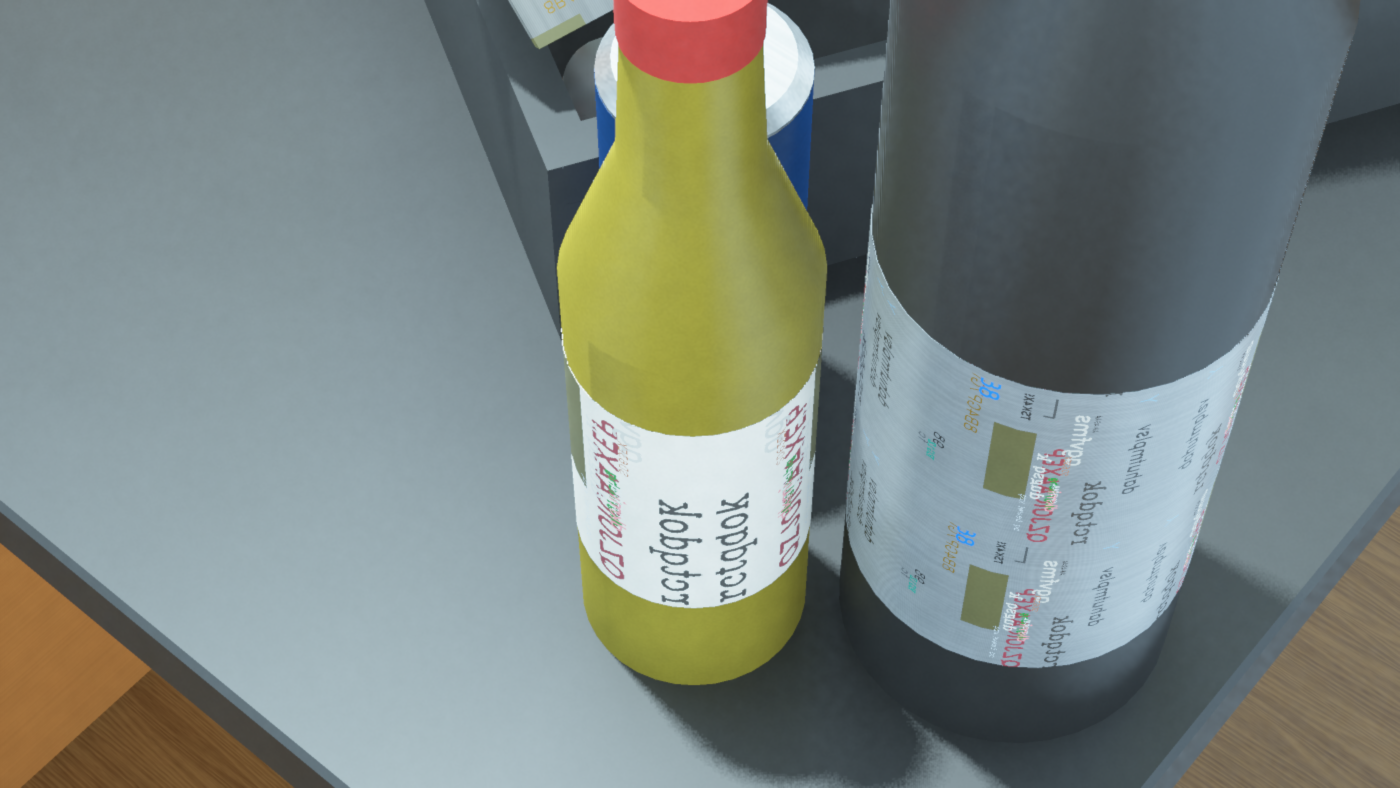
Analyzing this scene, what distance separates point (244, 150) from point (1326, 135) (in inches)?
13.03

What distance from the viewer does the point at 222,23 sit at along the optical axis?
774 millimetres

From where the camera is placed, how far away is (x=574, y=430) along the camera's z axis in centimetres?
57.4

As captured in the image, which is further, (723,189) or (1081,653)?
(1081,653)

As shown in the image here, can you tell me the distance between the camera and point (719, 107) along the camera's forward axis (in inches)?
18.82

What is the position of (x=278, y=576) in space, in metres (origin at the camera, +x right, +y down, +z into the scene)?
(-0.113, 0.049, 0.656)

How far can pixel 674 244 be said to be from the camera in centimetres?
50.5

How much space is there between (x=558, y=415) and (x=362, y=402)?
56 mm

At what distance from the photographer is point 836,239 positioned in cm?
70.8

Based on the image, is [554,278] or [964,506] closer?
[964,506]

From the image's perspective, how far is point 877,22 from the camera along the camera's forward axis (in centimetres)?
77.0

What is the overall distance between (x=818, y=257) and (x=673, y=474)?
0.06 metres

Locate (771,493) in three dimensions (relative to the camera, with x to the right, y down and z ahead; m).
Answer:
(0.017, 0.023, 0.573)

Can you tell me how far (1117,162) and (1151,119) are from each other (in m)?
0.01

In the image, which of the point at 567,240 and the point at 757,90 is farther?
the point at 567,240

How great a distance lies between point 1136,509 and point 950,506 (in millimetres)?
41

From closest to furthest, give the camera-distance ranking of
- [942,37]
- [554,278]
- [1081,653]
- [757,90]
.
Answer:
[942,37]
[757,90]
[1081,653]
[554,278]

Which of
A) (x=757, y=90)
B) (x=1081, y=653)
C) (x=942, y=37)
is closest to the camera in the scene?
(x=942, y=37)

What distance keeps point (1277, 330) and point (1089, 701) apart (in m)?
0.15

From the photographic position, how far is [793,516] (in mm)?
593

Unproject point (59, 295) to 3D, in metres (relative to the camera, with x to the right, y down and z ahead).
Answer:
(-0.187, -0.029, 0.711)

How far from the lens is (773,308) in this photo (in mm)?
521

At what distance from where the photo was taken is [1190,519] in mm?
567
